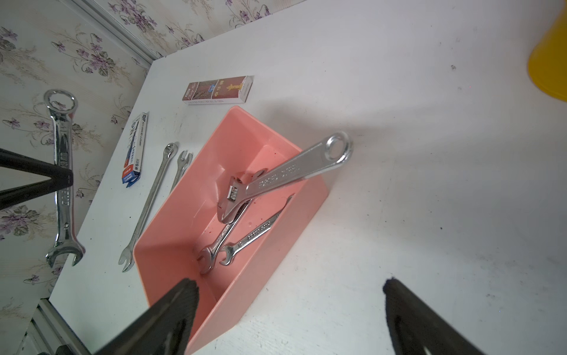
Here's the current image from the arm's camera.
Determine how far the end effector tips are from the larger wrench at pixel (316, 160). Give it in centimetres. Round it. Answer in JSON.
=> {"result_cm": 10}
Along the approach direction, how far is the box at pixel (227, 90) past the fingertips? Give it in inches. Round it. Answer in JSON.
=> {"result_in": 15}
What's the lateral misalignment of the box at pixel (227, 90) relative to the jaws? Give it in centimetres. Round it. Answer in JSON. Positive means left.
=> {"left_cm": 12}
